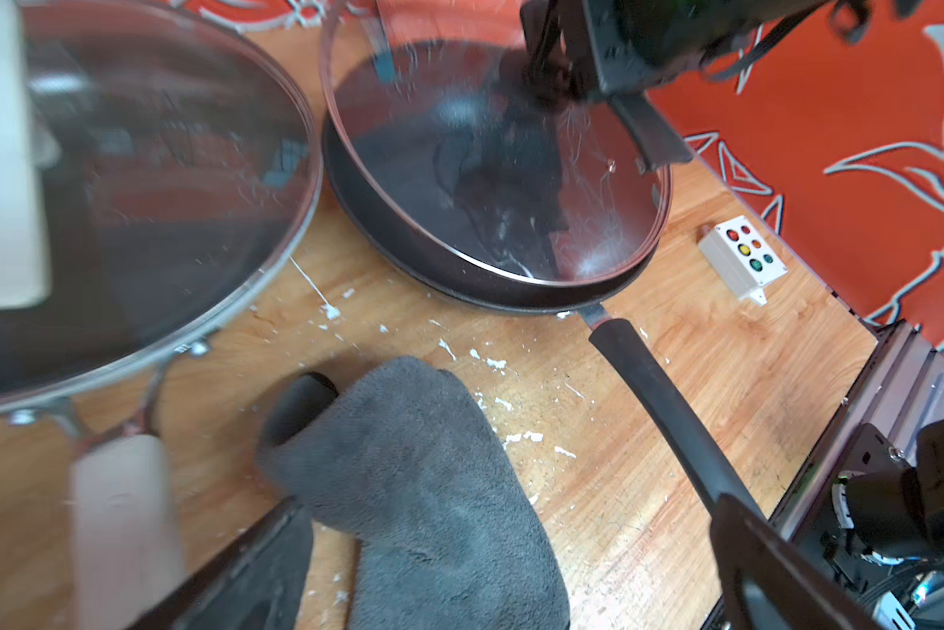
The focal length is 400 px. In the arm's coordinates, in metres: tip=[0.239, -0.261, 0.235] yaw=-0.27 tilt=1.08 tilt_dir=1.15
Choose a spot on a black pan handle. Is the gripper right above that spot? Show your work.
Black pan handle: at (614, 337)
Going straight down, the gripper lands at: (431, 549)
Gap right in the image ~ 0.114 m
Gap up in the image ~ 0.121 m
Image right, in the arm's axes = (cos(yaw), sin(yaw)) = (cos(-0.27), sin(-0.27)) = (0.964, -0.267)
Image up, in the arm's axes = (-sin(yaw), cos(yaw)) = (0.267, 0.964)
Move = gap right * image right + gap up * image up = 0.114 * (0.964, -0.267) + 0.121 * (0.267, 0.964) = (0.142, 0.086) m
Target = tip + move = (0.239, -0.261) + (0.142, 0.086) = (0.381, -0.175) m
Distance to move = sqrt(0.142**2 + 0.086**2) = 0.166 m
Lined up (within 0.02 m)? 0.166 >= 0.02, so no
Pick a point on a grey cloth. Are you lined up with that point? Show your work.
Grey cloth: at (396, 469)
Going straight down, the gripper lands at: (431, 549)
Gap right in the image ~ -0.025 m
Gap up in the image ~ 0.036 m
Image right, in the arm's axes = (cos(yaw), sin(yaw)) = (cos(-0.27), sin(-0.27)) = (0.964, -0.267)
Image up, in the arm's axes = (-sin(yaw), cos(yaw)) = (0.267, 0.964)
Move = gap right * image right + gap up * image up = -0.025 * (0.964, -0.267) + 0.036 * (0.267, 0.964) = (-0.014, 0.041) m
Target = tip + move = (0.239, -0.261) + (-0.014, 0.041) = (0.225, -0.220) m
Distance to move = sqrt((-0.014)**2 + 0.041**2) = 0.043 m
Lined up (within 0.02 m)? 0.043 >= 0.02, so no
